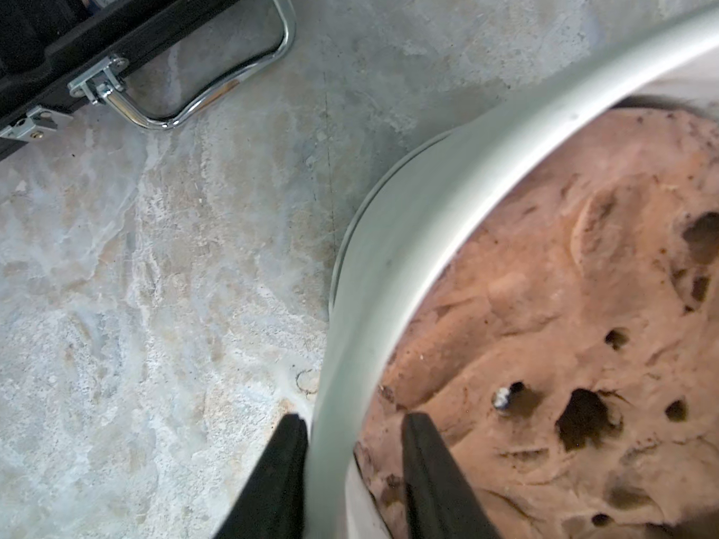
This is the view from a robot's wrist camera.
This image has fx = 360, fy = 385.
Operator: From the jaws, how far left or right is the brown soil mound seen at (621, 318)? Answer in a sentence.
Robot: Centering the tool tip on the brown soil mound seen at (621, 318) calls for a sideways translation of 8.5 centimetres to the right.
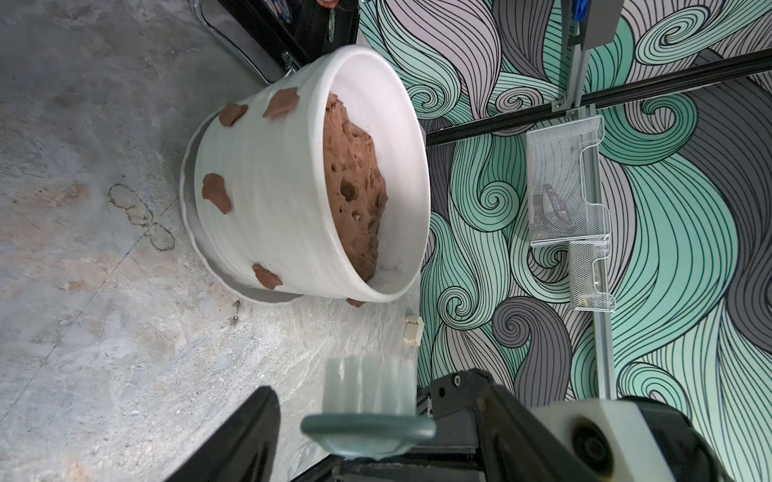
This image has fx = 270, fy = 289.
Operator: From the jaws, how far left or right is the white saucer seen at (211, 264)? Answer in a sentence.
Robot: Centering the tool tip on the white saucer seen at (211, 264) calls for a sideways translation of 16.3 centimetres to the left.
